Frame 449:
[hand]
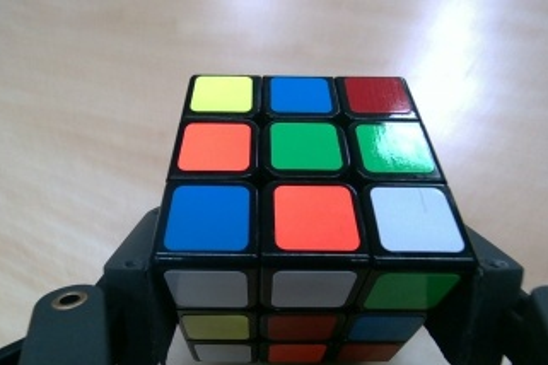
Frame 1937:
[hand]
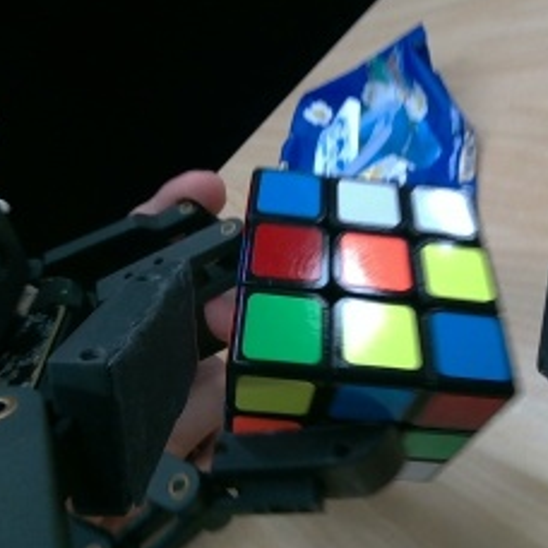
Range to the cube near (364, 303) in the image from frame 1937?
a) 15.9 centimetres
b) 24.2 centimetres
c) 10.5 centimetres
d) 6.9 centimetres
c)

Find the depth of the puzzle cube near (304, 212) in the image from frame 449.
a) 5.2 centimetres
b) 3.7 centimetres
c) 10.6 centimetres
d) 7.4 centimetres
d)

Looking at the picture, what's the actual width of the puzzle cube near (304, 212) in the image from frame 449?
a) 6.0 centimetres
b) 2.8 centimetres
a)

